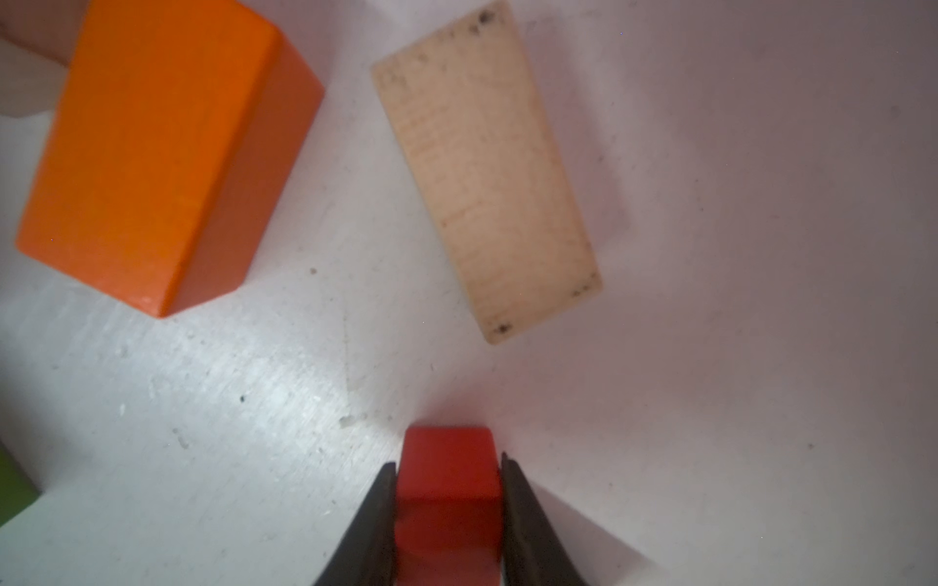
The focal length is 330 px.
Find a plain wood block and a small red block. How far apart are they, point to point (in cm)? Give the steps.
Plain wood block: pixel (457, 90), depth ~ 6.7 cm
Small red block: pixel (447, 526), depth ~ 7.7 cm
Gap across the image ~ 9.0 cm
Depth gap = 7.7 - 6.7 = 1.0 cm
Distance = sqrt(gap across the image**2 + depth gap**2) = sqrt(9.0**2 + 1.0**2) = 9.1 cm
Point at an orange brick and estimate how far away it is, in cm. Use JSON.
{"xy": [193, 94], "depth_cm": 6.4}
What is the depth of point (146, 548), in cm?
11.0
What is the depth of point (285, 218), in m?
0.092
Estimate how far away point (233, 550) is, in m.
0.113
